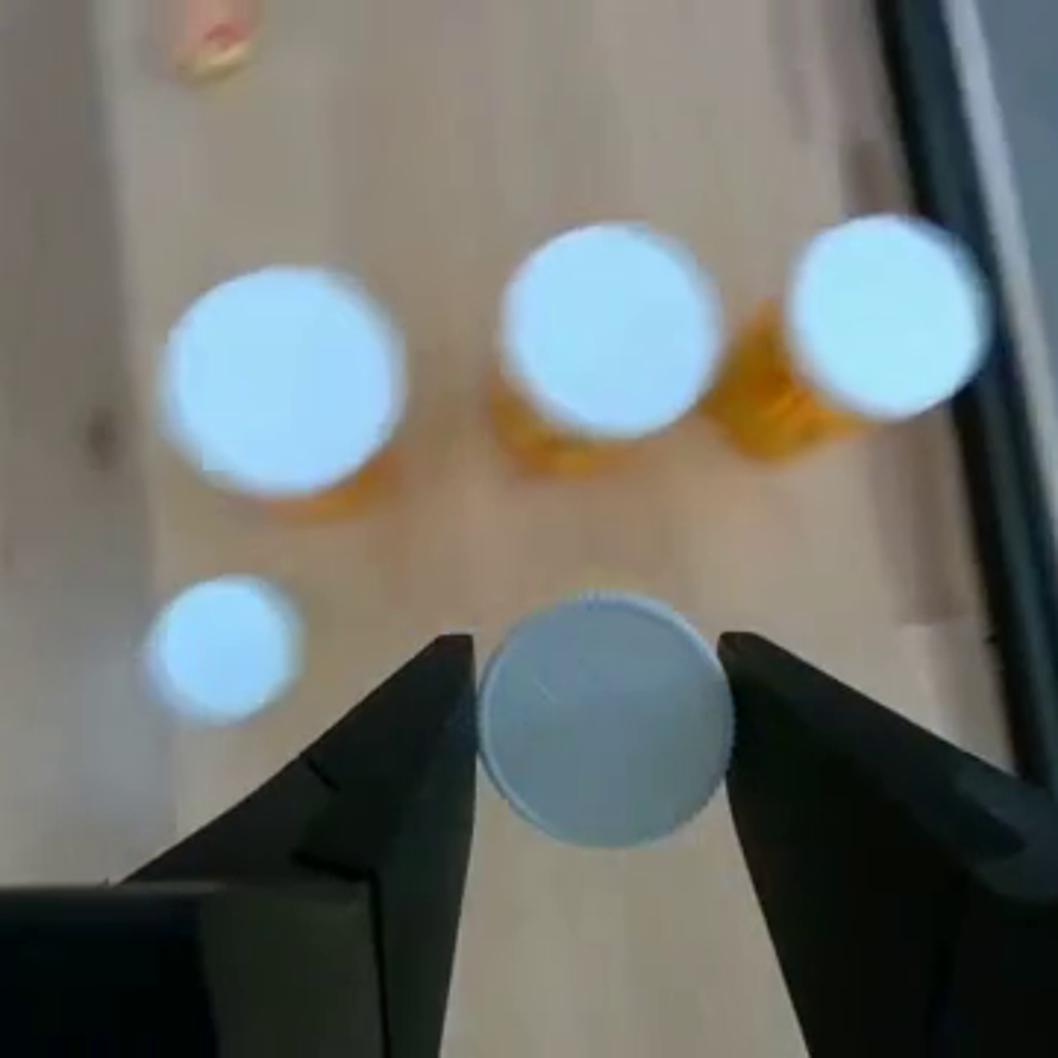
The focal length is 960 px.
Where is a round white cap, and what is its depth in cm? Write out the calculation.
Position in the image: (889, 298)
Endpoints: (866, 220), (911, 414)
Span in the image = √((911 − 866)² + (414 − 220)²) = 199 px
Physical span ≈ 4.5 cm
Distance from the camera = focal length × physical span ÷ span in the image = 960 × 4.5 ÷ 199 = 21.7 cm
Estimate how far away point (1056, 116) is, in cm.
136.1
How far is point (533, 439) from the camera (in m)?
0.24
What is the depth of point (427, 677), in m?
0.09
